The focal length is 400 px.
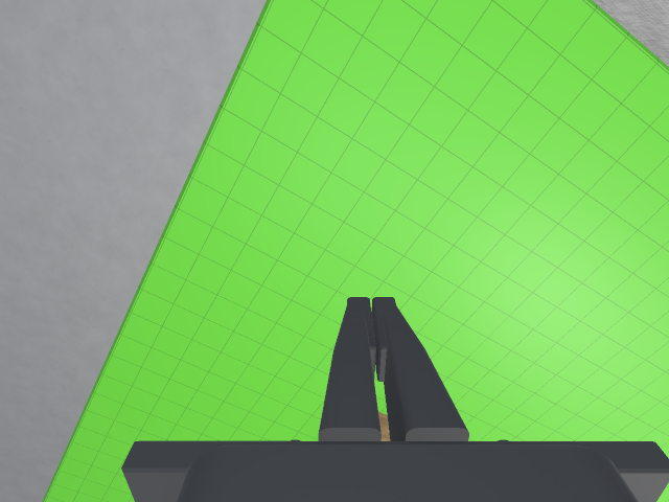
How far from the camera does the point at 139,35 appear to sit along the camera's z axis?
86.0cm

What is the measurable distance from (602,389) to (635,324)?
5.5 centimetres

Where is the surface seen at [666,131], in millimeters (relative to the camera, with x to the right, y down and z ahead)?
(162, -58, 193)

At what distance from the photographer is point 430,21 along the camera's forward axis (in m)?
0.173

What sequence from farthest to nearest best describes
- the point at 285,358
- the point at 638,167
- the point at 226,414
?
the point at 226,414 → the point at 285,358 → the point at 638,167

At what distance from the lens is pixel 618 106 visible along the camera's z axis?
0.188 meters

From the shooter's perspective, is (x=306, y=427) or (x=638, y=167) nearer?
(x=638, y=167)

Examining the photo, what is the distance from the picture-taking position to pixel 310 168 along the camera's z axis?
0.666ft

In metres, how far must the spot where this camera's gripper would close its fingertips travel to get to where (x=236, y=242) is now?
0.123

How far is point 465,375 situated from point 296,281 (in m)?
0.133

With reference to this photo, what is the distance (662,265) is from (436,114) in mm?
162

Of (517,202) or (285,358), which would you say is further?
(285,358)

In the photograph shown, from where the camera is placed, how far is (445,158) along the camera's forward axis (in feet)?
0.657

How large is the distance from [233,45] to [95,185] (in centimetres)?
50.5

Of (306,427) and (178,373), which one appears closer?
(178,373)

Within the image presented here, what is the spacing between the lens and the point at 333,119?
19.2cm

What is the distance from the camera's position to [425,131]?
7.64 inches

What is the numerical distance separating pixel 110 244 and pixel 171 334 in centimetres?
98.7

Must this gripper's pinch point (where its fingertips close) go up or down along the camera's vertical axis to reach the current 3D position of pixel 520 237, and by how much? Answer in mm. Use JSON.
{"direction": "up", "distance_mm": 26}

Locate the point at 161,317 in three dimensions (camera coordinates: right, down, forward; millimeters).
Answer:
(-108, 41, 246)

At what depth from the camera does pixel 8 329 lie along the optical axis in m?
1.229

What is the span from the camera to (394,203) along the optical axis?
0.693 feet

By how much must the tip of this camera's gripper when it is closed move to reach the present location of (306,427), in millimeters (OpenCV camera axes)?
(-31, 111, 170)

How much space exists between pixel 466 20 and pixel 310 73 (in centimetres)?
7.2

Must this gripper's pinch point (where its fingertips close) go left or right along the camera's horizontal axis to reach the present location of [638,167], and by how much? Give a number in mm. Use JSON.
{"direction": "right", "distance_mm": 144}

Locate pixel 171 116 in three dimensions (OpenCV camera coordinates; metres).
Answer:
(-0.385, -0.318, 0.936)

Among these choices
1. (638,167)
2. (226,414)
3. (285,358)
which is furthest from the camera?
(226,414)
